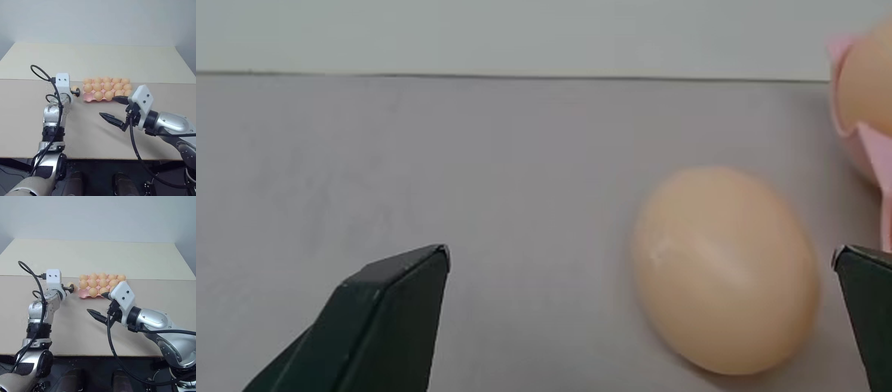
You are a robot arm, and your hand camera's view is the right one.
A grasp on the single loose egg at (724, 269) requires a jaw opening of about 4 cm.
